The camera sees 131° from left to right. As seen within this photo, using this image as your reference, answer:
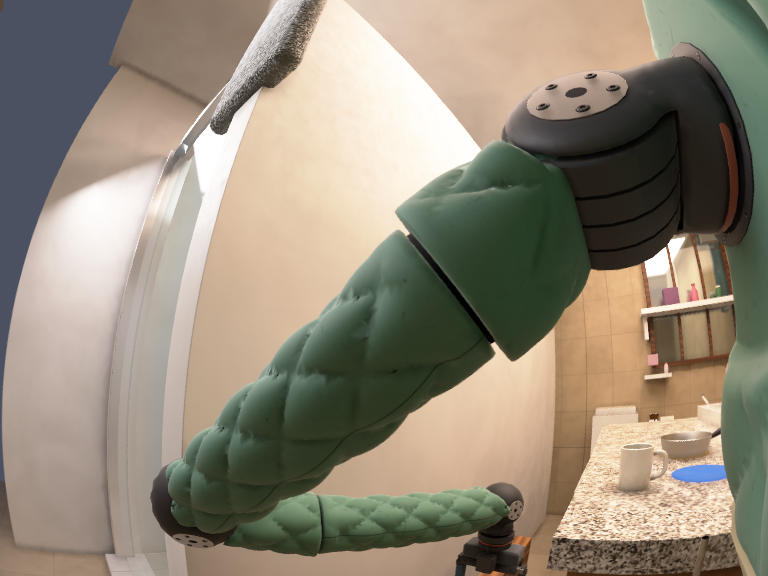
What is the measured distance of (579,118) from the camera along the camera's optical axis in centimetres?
15.9

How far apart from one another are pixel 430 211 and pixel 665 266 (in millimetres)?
2895

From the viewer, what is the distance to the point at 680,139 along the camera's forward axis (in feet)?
0.50

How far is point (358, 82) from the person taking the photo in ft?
2.70

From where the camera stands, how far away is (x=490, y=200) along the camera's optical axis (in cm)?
17.1

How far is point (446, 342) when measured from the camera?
186mm

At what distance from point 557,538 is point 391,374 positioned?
42.7 centimetres

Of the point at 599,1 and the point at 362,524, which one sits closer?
the point at 362,524

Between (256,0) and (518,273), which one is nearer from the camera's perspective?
(518,273)

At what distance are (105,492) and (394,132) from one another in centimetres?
199.6

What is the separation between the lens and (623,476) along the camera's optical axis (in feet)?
1.60

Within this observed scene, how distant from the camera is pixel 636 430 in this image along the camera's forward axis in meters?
1.15

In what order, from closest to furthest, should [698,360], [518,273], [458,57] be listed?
[518,273] → [458,57] → [698,360]

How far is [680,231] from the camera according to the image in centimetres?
19.2

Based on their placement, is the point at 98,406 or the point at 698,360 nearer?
the point at 98,406

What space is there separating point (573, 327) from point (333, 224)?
8.181 feet

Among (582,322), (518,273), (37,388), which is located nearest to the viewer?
(518,273)

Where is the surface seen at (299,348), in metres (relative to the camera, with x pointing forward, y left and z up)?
(0.227, 0.059, -0.042)

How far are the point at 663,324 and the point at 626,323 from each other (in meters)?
0.32

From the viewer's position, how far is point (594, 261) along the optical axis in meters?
0.21

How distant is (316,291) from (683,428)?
157.9 centimetres

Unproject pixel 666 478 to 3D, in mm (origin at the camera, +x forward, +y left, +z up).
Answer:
(474, -627, -423)

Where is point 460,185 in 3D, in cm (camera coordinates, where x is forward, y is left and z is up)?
(19.2, -4.6, 6.1)
